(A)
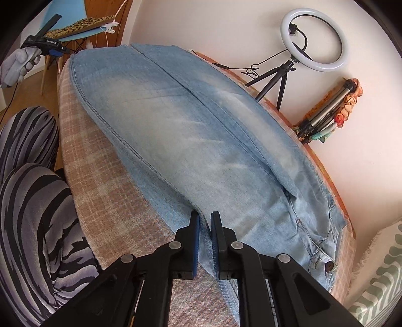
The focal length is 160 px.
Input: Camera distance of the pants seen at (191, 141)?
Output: approximately 22.7 cm
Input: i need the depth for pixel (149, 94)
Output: approximately 25.0 cm
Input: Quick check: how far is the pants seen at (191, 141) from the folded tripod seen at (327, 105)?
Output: approximately 47.0 cm
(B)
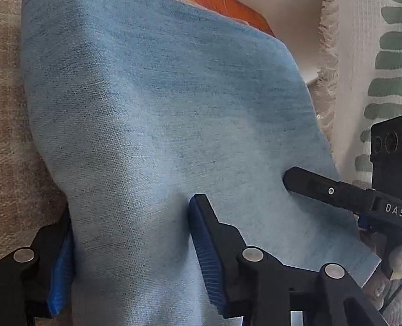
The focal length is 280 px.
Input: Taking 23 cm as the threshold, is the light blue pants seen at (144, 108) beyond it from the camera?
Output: no
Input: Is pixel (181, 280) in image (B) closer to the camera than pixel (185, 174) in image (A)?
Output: yes
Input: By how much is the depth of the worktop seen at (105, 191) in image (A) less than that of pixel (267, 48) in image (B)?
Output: 6.1 cm
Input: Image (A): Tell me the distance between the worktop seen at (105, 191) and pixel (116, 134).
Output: approximately 8.0 cm
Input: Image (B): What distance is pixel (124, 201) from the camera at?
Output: approximately 9.0 cm
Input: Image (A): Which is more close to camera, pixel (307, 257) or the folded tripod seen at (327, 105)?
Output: pixel (307, 257)
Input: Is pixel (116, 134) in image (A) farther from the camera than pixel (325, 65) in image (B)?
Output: no
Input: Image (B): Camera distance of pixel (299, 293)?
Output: approximately 7.5 cm
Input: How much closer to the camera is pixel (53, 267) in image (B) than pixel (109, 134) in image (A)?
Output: 11.0 cm
